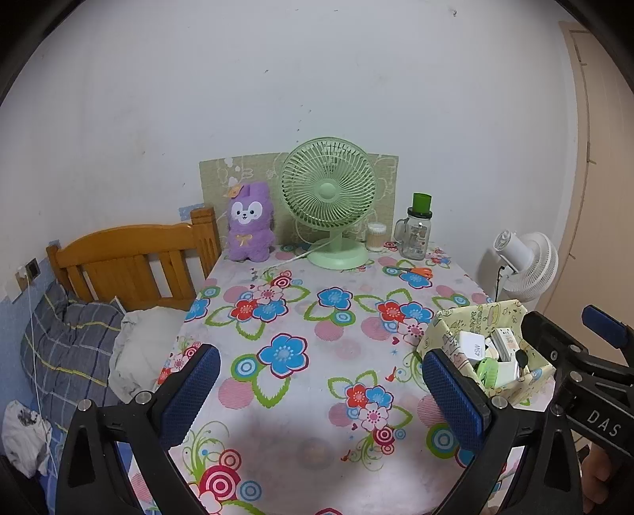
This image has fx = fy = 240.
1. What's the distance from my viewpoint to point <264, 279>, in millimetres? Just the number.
589
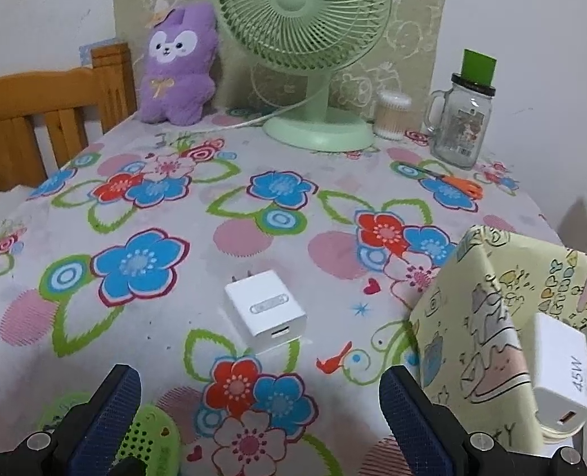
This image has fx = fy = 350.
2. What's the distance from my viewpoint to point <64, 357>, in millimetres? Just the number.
190
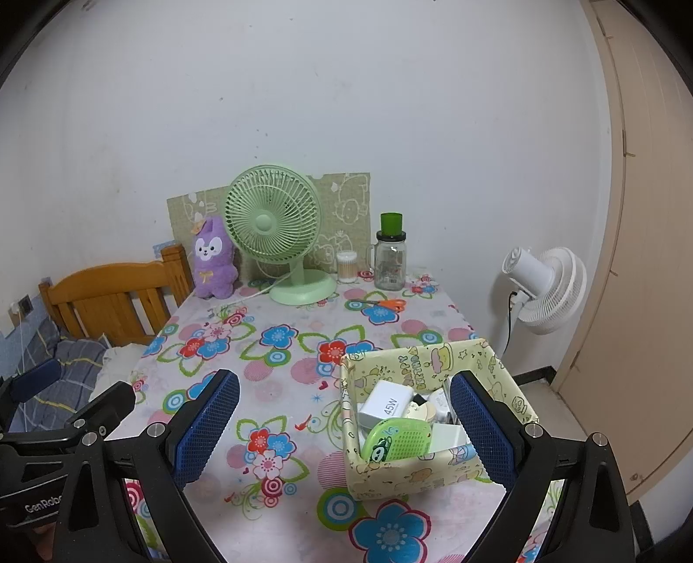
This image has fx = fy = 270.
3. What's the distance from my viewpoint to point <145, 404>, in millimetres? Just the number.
336
